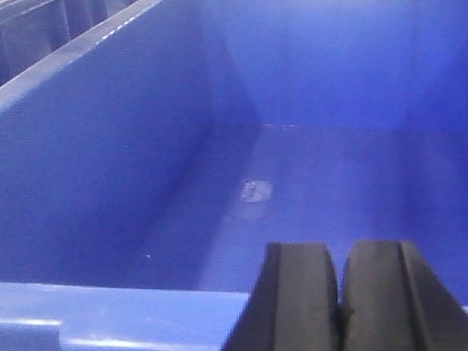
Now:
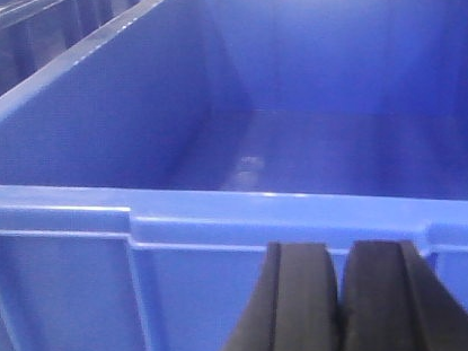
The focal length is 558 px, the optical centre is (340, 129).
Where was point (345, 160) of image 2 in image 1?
[364, 186]
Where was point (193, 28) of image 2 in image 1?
[193, 34]
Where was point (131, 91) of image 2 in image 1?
[115, 111]
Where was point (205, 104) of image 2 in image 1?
[207, 118]
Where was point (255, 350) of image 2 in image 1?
on the gripper
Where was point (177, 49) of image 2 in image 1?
[174, 58]
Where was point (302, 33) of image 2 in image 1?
[316, 39]
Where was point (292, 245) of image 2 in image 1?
on the gripper
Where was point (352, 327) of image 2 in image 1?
on the gripper
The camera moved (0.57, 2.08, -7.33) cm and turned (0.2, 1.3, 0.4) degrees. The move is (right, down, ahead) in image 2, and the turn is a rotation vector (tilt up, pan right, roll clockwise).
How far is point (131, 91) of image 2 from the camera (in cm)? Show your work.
In image 1: (115, 111)
Lens distortion: small
Corrected for the turn = (115, 111) rotated by (-0.2, -1.3, -0.4) degrees = (100, 114)
Parallax in x = 100 - 131 = -31 px
Pixels from centre = 100 - 340 = -240 px
Depth = (focal length · move right - pixels from centre · move ahead) / parallax = (558 · 0.57 - (-240) · (-7.33)) / (-31) = (318.06 - 1759.2) / (-31) = -1441.14 / (-31) = 46.5 cm
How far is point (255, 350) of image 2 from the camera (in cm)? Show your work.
In image 1: it moves with the camera, so can't triangulate
Estimated depth ≈ 8.0 cm
